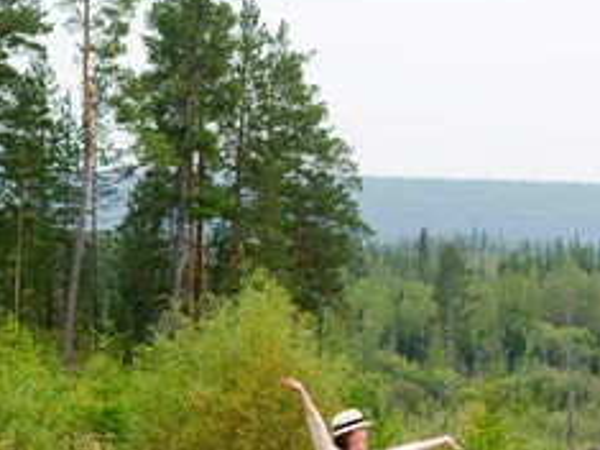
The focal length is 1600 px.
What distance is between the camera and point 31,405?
2509 centimetres

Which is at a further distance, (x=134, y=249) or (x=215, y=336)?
(x=134, y=249)

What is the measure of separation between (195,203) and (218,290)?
283 inches

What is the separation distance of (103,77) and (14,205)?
44.0 ft

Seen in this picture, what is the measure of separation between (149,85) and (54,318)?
20.1m

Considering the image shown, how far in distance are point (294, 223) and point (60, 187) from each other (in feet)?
28.3

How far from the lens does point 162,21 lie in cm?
4918

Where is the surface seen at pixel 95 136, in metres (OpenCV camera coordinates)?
(-5.67, -2.44, 45.12)

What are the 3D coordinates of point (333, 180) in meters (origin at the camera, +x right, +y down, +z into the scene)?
(1.25, -1.67, 60.01)

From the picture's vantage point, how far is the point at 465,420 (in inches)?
1082

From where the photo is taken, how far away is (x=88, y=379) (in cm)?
3236

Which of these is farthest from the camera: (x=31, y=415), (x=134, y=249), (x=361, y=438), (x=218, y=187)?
(x=134, y=249)

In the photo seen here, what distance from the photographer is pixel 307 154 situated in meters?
59.0

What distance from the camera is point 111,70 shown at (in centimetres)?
4447

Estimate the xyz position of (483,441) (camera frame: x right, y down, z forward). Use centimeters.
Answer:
(294, 346, 2545)

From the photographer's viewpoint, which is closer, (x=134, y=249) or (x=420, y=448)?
(x=420, y=448)

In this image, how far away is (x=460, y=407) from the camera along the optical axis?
96.7ft

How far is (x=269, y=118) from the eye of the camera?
56.6 m

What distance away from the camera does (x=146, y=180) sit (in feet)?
187

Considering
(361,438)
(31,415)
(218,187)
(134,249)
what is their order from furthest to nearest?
(134,249) > (218,187) > (31,415) > (361,438)

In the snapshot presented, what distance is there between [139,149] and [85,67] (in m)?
2.78

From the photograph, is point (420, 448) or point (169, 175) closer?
point (420, 448)

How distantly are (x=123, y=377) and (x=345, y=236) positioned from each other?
2891 centimetres
